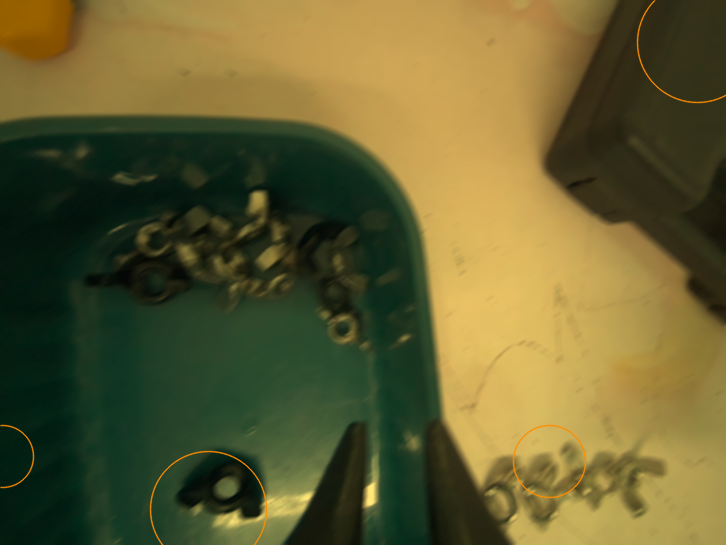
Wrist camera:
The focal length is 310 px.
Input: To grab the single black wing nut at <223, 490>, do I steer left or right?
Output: Going by the photo, left.
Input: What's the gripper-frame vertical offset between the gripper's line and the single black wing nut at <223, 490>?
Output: Offset is 7.2 centimeters down.
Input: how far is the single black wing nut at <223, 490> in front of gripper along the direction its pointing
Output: Approximately 2.6 centimeters.
